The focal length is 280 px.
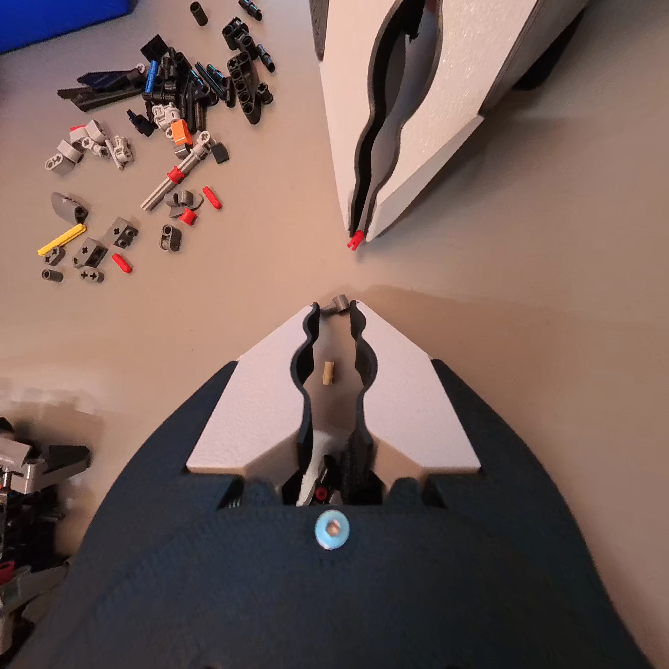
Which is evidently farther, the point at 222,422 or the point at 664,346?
the point at 664,346

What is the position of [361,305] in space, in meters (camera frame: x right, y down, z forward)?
(0.012, -0.013, 0.126)

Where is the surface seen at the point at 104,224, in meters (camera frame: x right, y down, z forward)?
(-0.156, -0.074, 0.191)

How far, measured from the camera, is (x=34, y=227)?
0.203 meters

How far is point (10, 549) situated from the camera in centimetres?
16.1

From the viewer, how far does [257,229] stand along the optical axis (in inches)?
6.62

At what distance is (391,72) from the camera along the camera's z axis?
4.78 inches

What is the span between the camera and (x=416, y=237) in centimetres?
15.0

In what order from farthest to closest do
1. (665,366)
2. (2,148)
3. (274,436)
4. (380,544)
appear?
(2,148), (665,366), (274,436), (380,544)

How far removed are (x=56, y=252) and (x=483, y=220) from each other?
27.4cm

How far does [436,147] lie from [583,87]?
0.106 metres

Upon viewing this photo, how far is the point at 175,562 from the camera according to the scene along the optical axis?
45 mm

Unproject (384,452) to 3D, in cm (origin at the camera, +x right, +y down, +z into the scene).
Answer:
(1.2, 2.8, 6.7)

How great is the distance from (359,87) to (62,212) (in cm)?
21.6

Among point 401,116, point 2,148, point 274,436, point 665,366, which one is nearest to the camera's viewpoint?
point 274,436

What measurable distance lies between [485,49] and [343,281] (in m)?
0.099

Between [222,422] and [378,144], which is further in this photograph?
[378,144]

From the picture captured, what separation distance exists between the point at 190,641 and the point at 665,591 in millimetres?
192

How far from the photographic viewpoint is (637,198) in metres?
0.130

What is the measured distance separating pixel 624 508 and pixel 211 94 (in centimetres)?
30.7

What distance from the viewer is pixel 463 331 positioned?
0.142 m

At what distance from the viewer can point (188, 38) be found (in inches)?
7.32

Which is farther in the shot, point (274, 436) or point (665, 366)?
point (665, 366)
